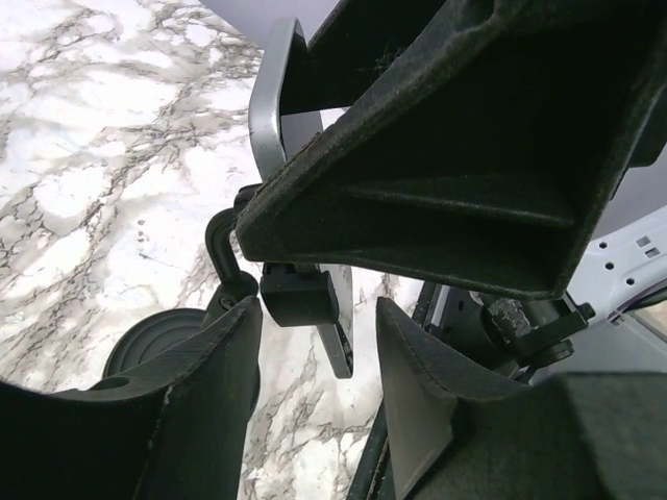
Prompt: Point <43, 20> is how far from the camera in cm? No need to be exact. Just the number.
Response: 44

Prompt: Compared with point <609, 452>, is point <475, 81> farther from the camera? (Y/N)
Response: Y

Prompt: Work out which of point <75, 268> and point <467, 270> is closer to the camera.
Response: point <467, 270>

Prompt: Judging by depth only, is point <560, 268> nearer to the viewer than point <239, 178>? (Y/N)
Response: Y

